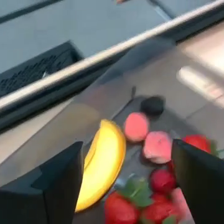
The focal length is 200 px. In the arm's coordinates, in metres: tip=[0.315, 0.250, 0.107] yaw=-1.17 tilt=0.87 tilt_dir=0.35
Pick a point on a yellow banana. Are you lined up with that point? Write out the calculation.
Yellow banana: pixel (103, 162)
Going straight down, the gripper lands at: (115, 181)
Offset right in the image ~ -0.011 m
Offset up in the image ~ 0.015 m
Image right, in the arm's axes = (cos(yaw), sin(yaw)) = (cos(-1.17), sin(-1.17)) = (0.390, -0.921)
Image up, in the arm's axes = (-sin(yaw), cos(yaw)) = (0.921, 0.390)
Move = offset right * image right + offset up * image up = -0.011 * (0.390, -0.921) + 0.015 * (0.921, 0.390) = (0.010, 0.016) m
New position = tip + move = (0.315, 0.250) + (0.010, 0.016) = (0.325, 0.266) m
Length of the move = sqrt(0.010**2 + 0.016**2) = 0.019 m
Lined up (within 0.02 m)? 0.019 < 0.02, so yes
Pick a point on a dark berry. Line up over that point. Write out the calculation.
Dark berry: pixel (152, 106)
Going straight down, the gripper lands at: (115, 181)
Offset right in the image ~ 0.046 m
Offset up in the image ~ 0.086 m
Image right, in the arm's axes = (cos(yaw), sin(yaw)) = (cos(-1.17), sin(-1.17)) = (0.390, -0.921)
Image up, in the arm's axes = (-sin(yaw), cos(yaw)) = (0.921, 0.390)
Move = offset right * image right + offset up * image up = 0.046 * (0.390, -0.921) + 0.086 * (0.921, 0.390) = (0.097, -0.009) m
New position = tip + move = (0.315, 0.250) + (0.097, -0.009) = (0.412, 0.241) m
Length of the move = sqrt(0.097**2 + (-0.009)**2) = 0.097 m
Already lined up (within 0.02 m)? 0.097 >= 0.02, so no
